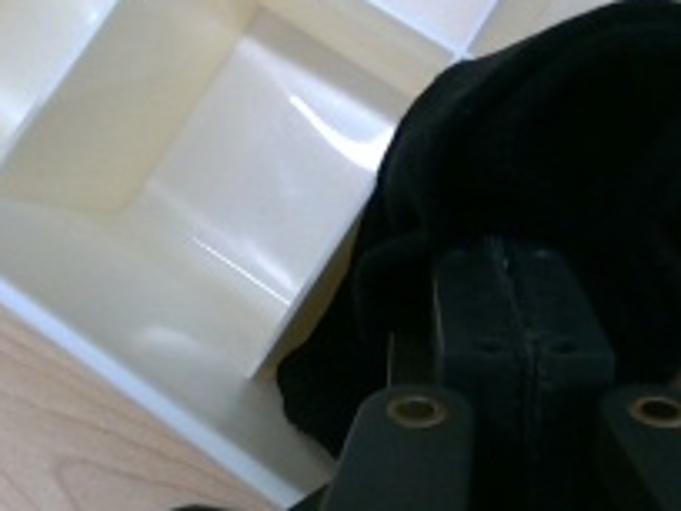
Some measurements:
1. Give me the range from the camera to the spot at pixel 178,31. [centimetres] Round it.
15 centimetres or so.
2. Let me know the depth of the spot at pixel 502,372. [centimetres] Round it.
7 centimetres from the camera.
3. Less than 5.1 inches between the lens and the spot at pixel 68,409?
no
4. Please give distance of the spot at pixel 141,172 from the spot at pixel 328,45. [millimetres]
I'd say 51 millimetres.
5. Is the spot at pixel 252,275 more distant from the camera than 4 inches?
yes
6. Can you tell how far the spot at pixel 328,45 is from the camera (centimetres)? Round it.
It's roughly 17 centimetres from the lens.
